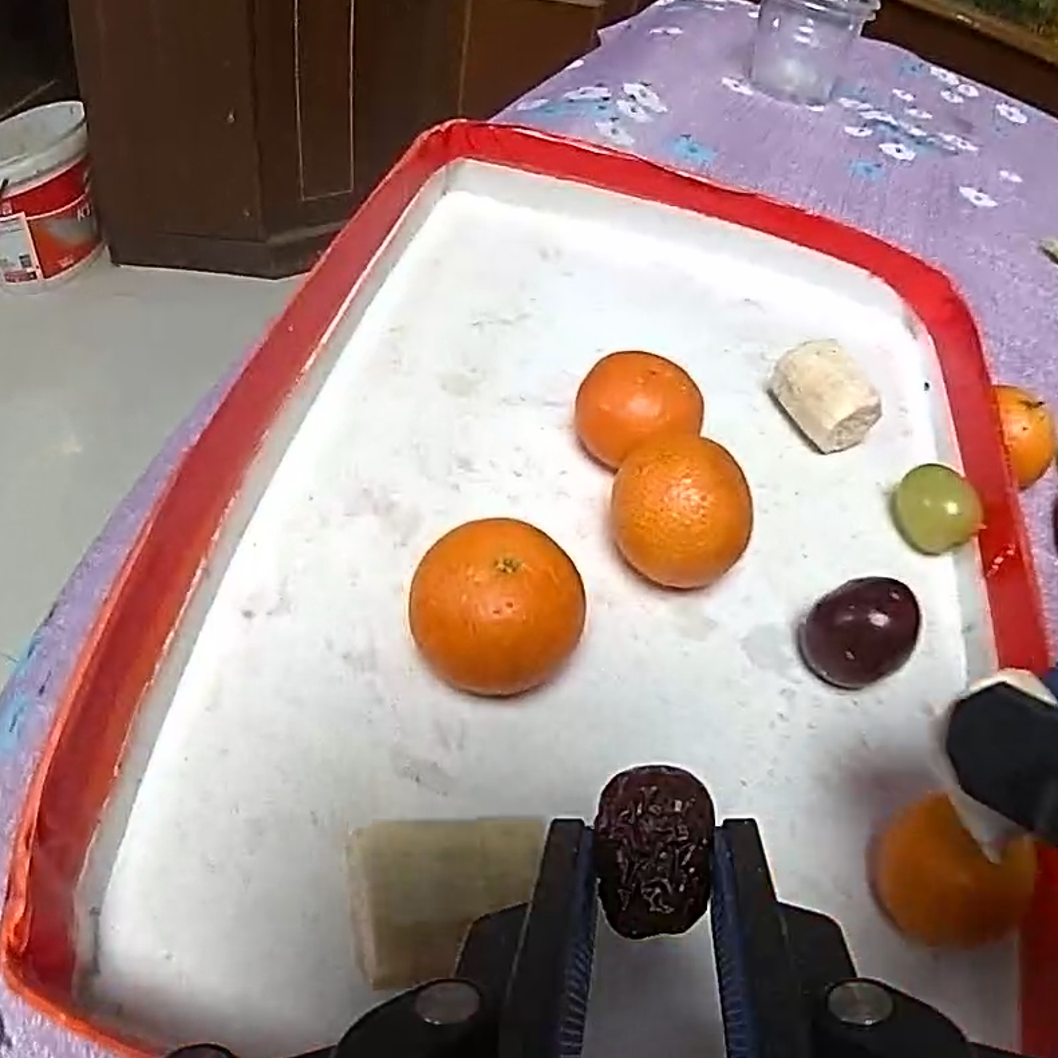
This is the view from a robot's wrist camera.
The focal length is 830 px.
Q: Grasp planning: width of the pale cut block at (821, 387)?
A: around 3 cm
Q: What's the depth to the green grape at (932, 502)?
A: around 23 cm
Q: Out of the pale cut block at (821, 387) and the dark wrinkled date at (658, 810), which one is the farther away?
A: the pale cut block
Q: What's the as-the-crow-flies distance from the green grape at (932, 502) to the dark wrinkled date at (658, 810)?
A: around 15 cm
